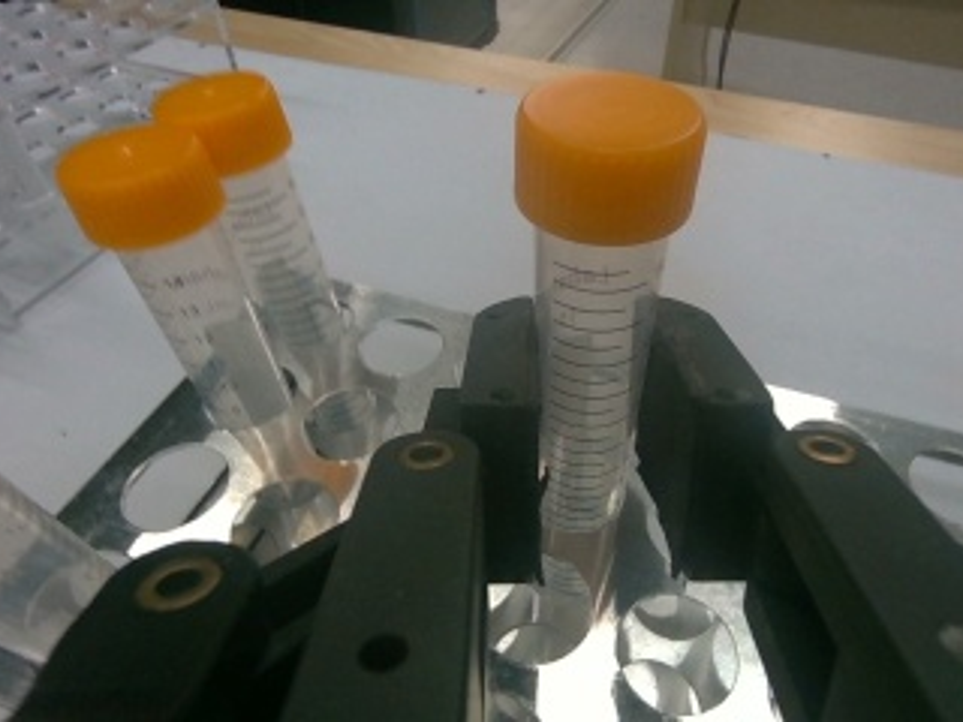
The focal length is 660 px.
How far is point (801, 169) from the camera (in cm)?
33.8
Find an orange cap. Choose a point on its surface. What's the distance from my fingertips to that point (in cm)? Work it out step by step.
Where the fingertips would meet: pixel (592, 398), depth ≈ 11.2 cm
Orange cap: pixel (609, 127), depth ≈ 6.5 cm
Ahead = object depth - fingertip depth = 6.5 - 11.2 = -4.7 cm
Right of the fingertips ≈ -0.2 cm
Down from the fingertips ≈ -3.0 cm
Straight-line distance = √(ahead² + right² + down²) = √((-4.7)² + (-0.2)² + (-3.0)²) = 5.6 cm
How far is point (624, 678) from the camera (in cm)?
9.7
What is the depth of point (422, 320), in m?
0.15
